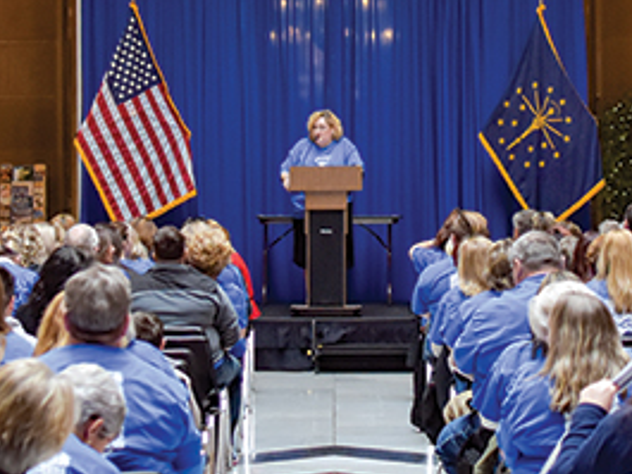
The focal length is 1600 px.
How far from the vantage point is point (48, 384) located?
3.05 meters

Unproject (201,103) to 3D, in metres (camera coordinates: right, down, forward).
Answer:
(-1.10, -1.29, 15.39)

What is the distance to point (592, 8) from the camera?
1691 centimetres

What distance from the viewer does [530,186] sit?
14804 mm

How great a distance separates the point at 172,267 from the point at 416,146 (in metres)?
8.33

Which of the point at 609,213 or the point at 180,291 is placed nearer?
the point at 180,291

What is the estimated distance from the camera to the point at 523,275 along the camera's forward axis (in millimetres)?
6793

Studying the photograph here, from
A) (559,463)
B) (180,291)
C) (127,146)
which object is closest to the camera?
(559,463)

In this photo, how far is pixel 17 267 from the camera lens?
804 cm

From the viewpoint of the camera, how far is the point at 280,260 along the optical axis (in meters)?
14.8

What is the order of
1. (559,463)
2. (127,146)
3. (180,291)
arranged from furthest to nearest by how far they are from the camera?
1. (127,146)
2. (180,291)
3. (559,463)

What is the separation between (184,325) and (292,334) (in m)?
5.24

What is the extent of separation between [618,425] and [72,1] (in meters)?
14.2

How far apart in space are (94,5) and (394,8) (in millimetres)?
2897

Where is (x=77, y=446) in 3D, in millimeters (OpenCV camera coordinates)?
(-517, 455, 3481)

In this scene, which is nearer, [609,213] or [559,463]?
[559,463]

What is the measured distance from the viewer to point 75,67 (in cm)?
1715

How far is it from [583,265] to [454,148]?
7800 millimetres

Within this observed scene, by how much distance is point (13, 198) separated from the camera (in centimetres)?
1615

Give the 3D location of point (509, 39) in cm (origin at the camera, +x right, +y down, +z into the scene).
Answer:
(186, -190, 1533)

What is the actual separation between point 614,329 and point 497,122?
34.4 ft

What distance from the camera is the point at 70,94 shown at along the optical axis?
1731cm
